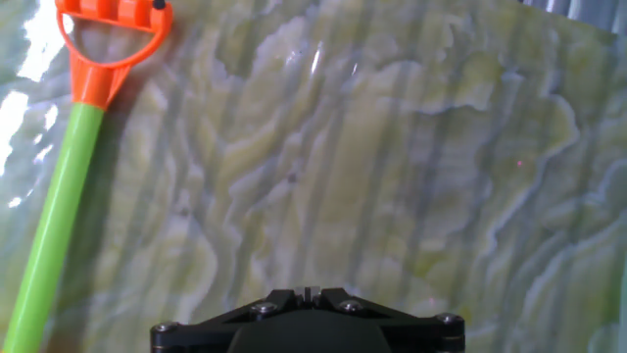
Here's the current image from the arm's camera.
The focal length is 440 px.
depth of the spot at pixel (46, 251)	28.9 centimetres
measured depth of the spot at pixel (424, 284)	33.2 centimetres
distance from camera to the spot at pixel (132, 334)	31.2 centimetres
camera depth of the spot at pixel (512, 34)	35.4 centimetres
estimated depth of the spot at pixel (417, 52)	34.6 centimetres
